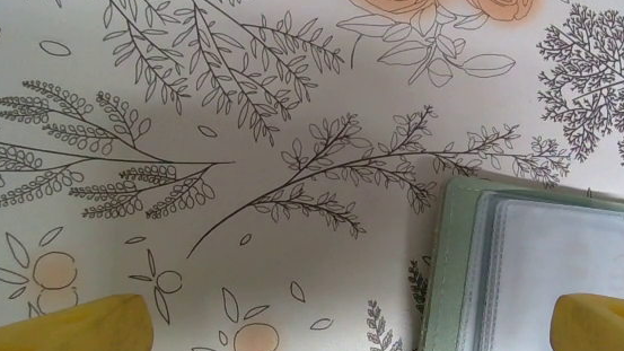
1. Relative to where the hand is now, is the sage-green card holder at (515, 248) left or right?
Right
2. Distance the end effector must still advance to come level with the sage-green card holder? Answer in centimetres.
Around 4.0 cm
